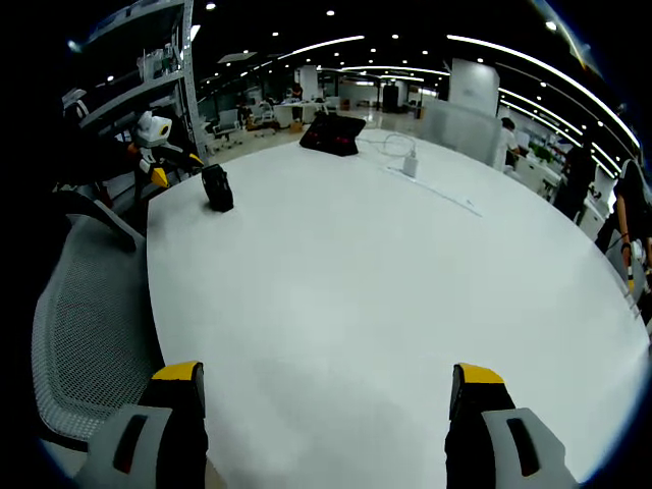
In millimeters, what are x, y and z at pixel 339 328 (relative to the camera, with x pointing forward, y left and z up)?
(211, -11, -70)

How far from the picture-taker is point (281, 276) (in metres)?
0.26

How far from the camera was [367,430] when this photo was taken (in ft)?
0.45

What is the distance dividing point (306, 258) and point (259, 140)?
386.3cm

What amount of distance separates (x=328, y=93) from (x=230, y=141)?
2.94m

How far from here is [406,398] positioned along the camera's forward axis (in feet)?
0.51

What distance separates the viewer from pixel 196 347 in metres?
0.19

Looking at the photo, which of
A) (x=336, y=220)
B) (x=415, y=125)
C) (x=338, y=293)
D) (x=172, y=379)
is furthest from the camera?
(x=415, y=125)

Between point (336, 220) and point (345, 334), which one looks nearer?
point (345, 334)

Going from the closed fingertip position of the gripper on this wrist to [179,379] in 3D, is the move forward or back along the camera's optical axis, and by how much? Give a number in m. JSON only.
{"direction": "back", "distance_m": 0.050}

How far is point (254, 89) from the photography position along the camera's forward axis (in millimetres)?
3836

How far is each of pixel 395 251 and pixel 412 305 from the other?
90 mm

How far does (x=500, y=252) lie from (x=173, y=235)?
23.83 inches

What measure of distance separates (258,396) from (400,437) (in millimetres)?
132

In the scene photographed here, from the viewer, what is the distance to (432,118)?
88.9cm

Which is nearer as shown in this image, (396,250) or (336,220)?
(396,250)

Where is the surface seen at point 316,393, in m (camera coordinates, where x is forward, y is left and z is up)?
(0.164, 0.011, -0.118)

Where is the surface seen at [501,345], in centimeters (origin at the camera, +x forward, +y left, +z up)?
(17.8, -20.3, -10.1)

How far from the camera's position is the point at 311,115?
364.5 centimetres

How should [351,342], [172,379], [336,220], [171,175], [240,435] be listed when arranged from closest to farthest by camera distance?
1. [172,379]
2. [240,435]
3. [351,342]
4. [336,220]
5. [171,175]

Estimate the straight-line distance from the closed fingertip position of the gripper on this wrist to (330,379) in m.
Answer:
0.07

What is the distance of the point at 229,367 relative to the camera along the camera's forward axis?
178mm

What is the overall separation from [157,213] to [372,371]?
1.890ft

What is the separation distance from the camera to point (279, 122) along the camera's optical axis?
3.69m

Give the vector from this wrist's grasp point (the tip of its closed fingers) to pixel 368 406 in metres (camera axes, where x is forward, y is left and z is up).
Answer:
(0.028, -0.031, -0.066)

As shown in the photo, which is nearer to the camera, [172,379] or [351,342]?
[172,379]

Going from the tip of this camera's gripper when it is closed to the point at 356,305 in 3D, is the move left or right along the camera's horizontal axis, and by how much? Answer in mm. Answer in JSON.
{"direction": "right", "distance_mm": 26}
